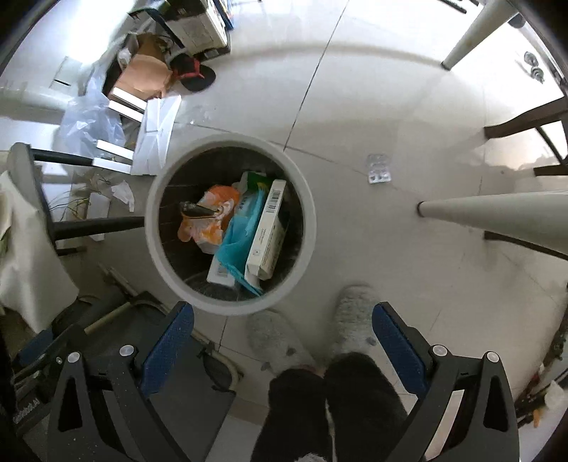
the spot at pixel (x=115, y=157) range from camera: 46 centimetres.
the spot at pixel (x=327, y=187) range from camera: 51 centimetres.
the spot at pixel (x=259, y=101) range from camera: 50 centimetres.
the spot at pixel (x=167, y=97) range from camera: 50 centimetres.
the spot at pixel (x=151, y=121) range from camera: 50 centimetres.
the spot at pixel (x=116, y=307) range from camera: 47 centimetres.
